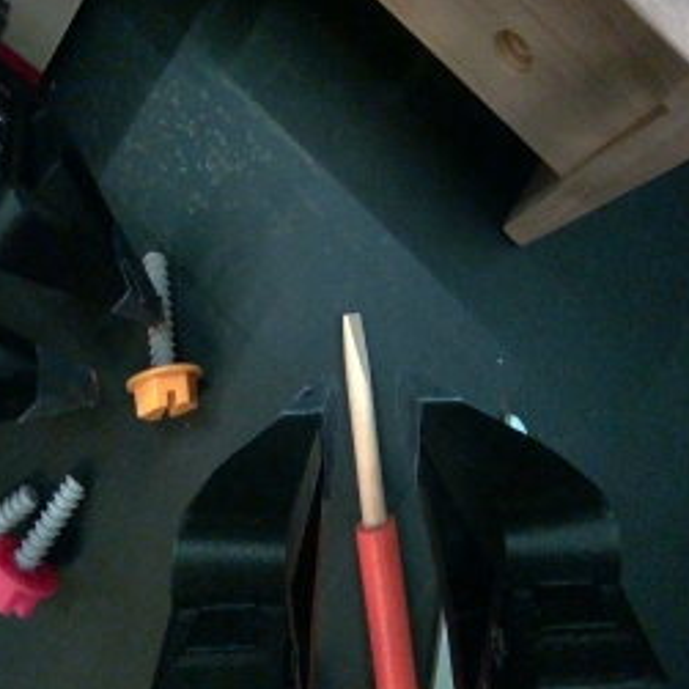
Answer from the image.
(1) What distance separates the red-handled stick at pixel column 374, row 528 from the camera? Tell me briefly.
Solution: Approximately 18.3 centimetres.
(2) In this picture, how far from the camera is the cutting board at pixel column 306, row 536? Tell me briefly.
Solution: I can't answer that: there isn't a cutting board in the photo.
